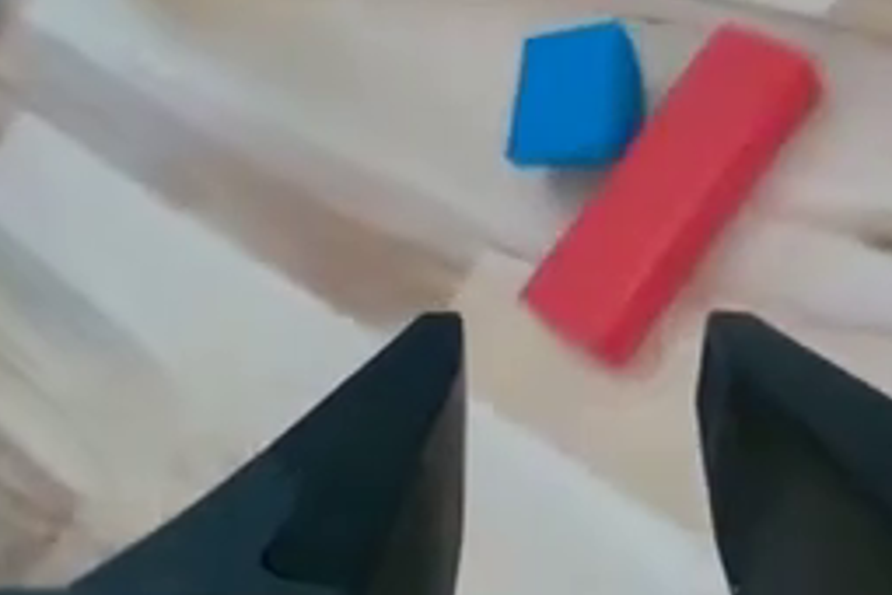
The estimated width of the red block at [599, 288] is 31 mm.
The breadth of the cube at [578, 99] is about 34 mm.
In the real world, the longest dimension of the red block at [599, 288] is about 91 mm.
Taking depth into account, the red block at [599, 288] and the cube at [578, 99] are 54 mm apart.
